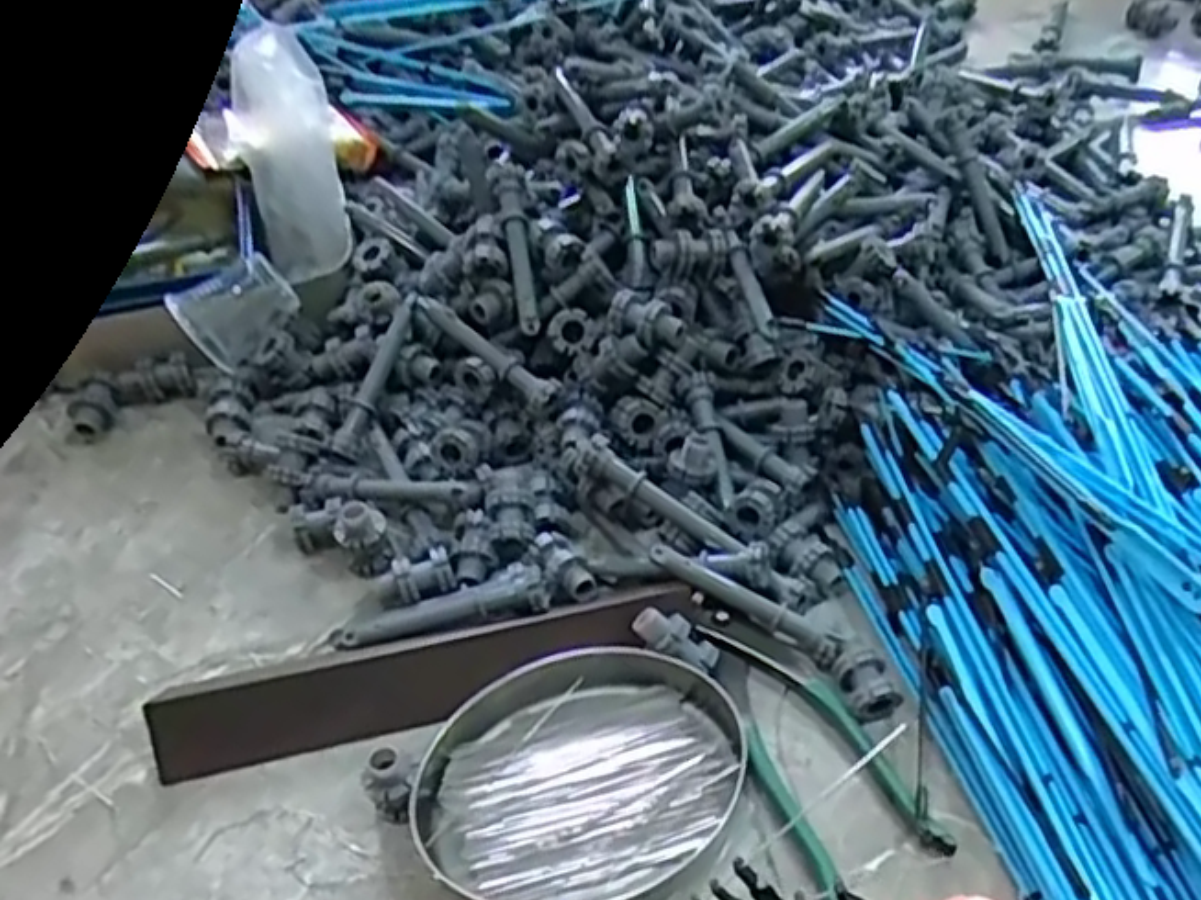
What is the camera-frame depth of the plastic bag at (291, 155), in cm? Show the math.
Edge pixels: (252, 30), (333, 274)
Physical span parallel to the image plane ~ 15.2 cm
Span in pixels = sqrt((333 - 252)**2 + (274 - 30)**2) = 257 px
Focal length ~ 1100 px
Depth = focal length * physical span / span in pixels = 1100 * 15.2 / 257 = 65.1 cm
